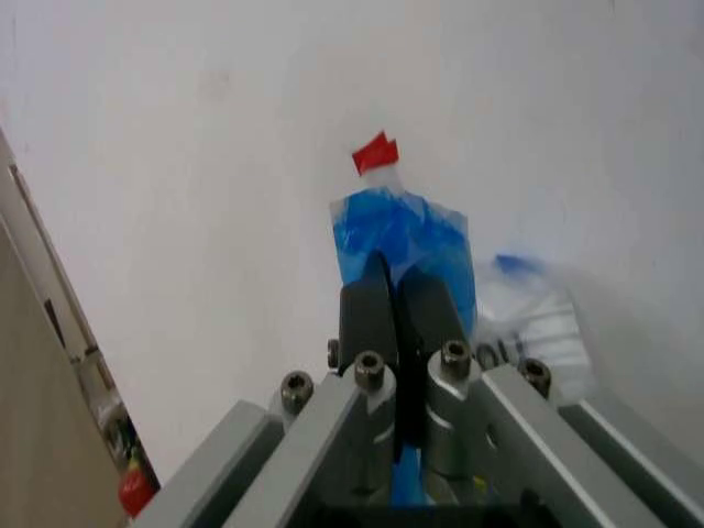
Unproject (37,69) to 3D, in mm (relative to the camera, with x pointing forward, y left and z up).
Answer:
(693, 610, 294)

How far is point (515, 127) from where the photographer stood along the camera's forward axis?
1.272ft

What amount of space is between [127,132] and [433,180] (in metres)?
0.548

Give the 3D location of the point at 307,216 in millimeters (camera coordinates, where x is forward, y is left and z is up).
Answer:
(522, 60, 58)

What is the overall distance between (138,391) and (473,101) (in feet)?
2.723

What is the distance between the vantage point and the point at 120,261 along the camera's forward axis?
0.730 metres

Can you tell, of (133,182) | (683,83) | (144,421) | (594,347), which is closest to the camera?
(683,83)

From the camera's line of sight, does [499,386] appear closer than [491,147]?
Yes

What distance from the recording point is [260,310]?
0.604 m

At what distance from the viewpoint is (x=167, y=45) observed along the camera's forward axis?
1.812ft

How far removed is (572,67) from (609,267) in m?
0.163

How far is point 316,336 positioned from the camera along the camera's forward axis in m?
0.567

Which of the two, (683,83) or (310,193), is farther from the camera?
(310,193)

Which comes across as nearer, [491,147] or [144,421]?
[491,147]

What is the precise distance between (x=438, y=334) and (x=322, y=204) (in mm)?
420

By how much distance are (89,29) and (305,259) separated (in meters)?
0.493

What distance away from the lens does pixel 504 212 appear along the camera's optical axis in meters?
0.412

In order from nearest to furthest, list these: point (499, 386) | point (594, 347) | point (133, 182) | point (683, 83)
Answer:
point (499, 386) → point (683, 83) → point (594, 347) → point (133, 182)

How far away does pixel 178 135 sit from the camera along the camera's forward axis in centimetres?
58.6

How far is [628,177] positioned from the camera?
1.168 ft

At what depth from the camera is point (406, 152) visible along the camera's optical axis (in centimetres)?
44.2

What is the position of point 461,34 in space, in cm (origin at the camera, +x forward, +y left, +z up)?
(38.7, -12.3, 19.2)

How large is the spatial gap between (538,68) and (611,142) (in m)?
0.091
